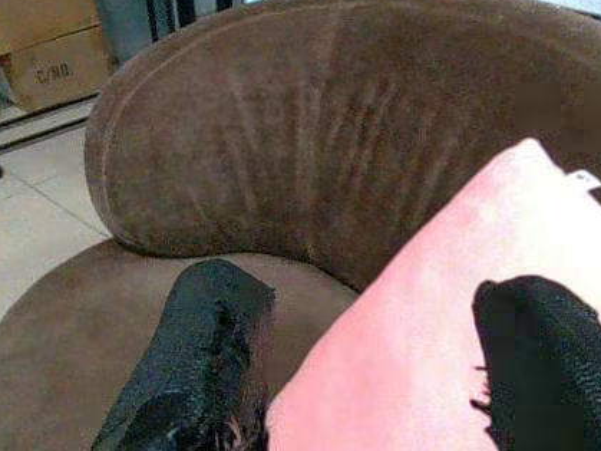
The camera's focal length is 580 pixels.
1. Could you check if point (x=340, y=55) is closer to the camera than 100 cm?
yes
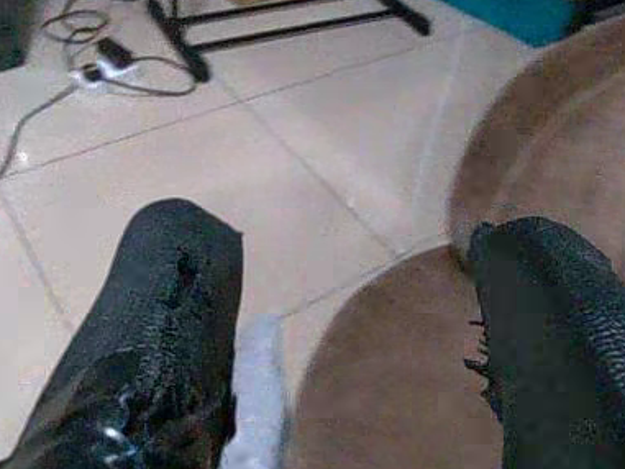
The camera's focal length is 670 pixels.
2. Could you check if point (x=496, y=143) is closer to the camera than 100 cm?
yes
